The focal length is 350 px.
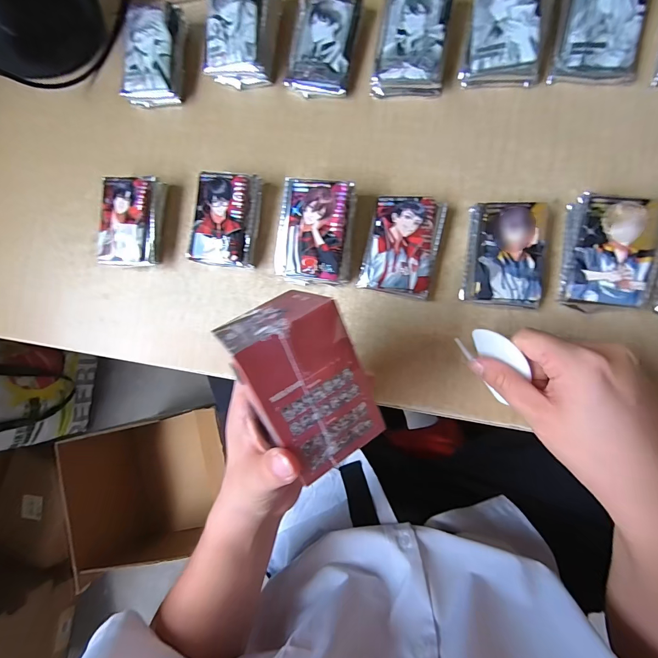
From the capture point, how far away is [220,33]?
13.63 inches

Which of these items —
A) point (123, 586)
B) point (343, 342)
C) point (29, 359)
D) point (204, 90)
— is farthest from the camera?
point (123, 586)

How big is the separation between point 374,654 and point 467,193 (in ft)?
1.32

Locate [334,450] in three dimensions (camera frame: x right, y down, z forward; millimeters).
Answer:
(3, 76, 214)

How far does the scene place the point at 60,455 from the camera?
70.9 centimetres

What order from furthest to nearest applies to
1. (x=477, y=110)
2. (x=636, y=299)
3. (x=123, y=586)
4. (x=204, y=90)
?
(x=123, y=586) → (x=204, y=90) → (x=477, y=110) → (x=636, y=299)

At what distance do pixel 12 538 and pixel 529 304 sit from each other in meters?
1.40

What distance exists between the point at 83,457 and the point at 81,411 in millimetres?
284

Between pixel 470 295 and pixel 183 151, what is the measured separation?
0.34 m

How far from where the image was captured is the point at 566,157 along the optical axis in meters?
0.32

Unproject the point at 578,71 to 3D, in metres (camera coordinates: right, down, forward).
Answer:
(0.220, -0.227, 0.314)

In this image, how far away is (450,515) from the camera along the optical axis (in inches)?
15.41

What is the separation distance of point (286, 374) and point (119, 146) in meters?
0.37

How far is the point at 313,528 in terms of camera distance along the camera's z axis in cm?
42.3

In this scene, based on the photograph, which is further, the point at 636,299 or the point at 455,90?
the point at 455,90

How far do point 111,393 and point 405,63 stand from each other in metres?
1.10

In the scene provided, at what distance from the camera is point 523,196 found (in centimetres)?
32.2

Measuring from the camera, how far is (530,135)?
325 mm

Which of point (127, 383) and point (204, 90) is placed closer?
point (204, 90)

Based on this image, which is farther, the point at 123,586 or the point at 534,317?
the point at 123,586

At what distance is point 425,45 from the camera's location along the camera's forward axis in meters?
0.32

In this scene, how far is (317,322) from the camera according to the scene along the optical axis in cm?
19.4

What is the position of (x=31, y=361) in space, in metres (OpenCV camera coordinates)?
(-0.734, 0.082, 0.841)
